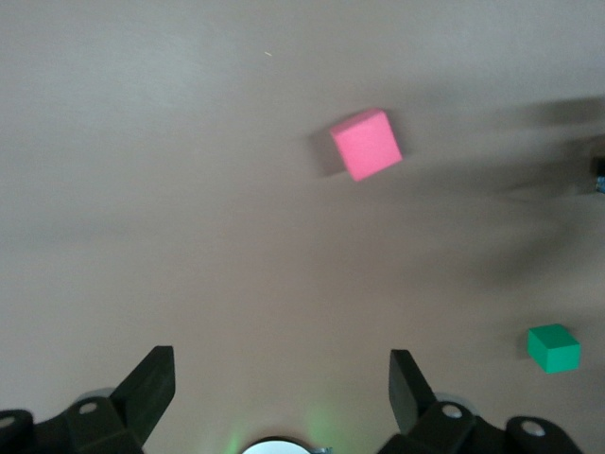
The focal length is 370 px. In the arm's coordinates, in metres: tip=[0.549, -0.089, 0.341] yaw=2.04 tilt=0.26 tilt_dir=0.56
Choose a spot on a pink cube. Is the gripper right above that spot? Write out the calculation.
Pink cube: at (364, 139)
Going straight down, the gripper lands at: (290, 189)
Offset right in the image ≈ 0.085 m
Offset up in the image ≈ 0.069 m
Image right, in the arm's axes = (cos(yaw), sin(yaw)) = (cos(2.04), sin(2.04)) = (-0.452, 0.892)
Image up, in the arm's axes = (-sin(yaw), cos(yaw)) = (-0.892, -0.452)
Move = offset right × image right + offset up × image up = 0.085 × (-0.452, 0.892) + 0.069 × (-0.892, -0.452) = (-0.100, 0.045) m
Goal = tip + move = (0.549, -0.089) + (-0.100, 0.045) = (0.449, -0.044) m
Length of the move = √((-0.100)² + 0.045²) = 0.110 m
Lined up (within 0.02 m)? 0.110 ≥ 0.02, so no
